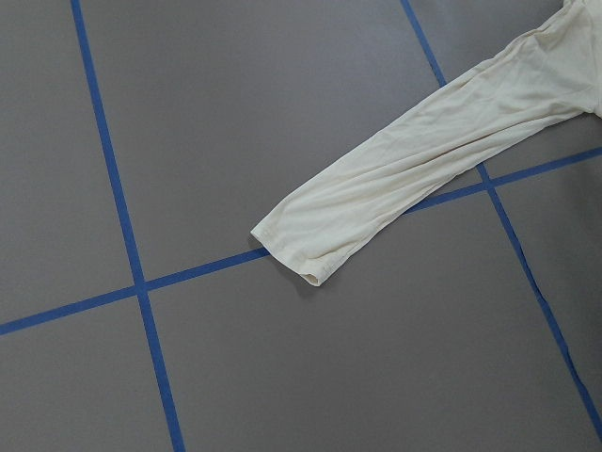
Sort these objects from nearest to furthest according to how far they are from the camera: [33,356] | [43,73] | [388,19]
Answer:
1. [33,356]
2. [43,73]
3. [388,19]

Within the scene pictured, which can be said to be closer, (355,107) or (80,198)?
(80,198)

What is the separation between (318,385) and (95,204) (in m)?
0.296

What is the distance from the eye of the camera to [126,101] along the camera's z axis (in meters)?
0.494

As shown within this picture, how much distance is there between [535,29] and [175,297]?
569 mm

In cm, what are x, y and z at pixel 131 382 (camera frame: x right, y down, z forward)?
(-16.3, 14.7, 41.7)

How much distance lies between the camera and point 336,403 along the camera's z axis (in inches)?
16.99

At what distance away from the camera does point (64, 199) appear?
457 millimetres

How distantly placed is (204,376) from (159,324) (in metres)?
0.068

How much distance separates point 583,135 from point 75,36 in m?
0.626

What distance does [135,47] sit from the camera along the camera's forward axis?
1.684 ft

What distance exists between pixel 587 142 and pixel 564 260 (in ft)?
0.523

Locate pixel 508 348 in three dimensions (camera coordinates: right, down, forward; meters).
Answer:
(0.219, 0.127, 0.463)

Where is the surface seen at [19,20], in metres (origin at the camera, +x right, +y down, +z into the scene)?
(-0.330, -0.244, 0.508)

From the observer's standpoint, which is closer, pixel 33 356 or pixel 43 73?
pixel 33 356

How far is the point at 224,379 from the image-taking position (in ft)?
1.400

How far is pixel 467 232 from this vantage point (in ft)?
1.621

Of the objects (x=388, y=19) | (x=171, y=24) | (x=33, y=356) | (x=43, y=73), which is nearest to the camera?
(x=33, y=356)

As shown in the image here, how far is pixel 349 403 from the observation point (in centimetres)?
43.3

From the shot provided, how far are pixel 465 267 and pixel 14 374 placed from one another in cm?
46.5

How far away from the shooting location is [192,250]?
0.457m

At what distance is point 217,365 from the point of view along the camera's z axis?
1.409 feet

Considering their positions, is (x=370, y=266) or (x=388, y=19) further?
(x=388, y=19)
